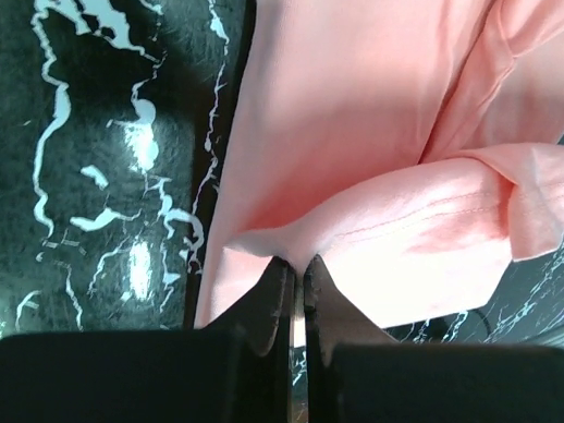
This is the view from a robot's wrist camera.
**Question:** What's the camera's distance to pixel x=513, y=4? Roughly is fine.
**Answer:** 17 cm

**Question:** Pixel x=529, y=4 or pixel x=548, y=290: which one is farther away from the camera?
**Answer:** Pixel x=548, y=290

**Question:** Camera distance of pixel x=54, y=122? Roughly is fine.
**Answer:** 14 cm

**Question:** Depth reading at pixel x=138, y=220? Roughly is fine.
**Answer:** 18 cm

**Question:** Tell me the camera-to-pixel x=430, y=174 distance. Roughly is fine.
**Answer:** 17 cm

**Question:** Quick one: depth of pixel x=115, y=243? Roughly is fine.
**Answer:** 18 cm

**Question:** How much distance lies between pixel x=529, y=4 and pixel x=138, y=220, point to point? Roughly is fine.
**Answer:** 19 cm

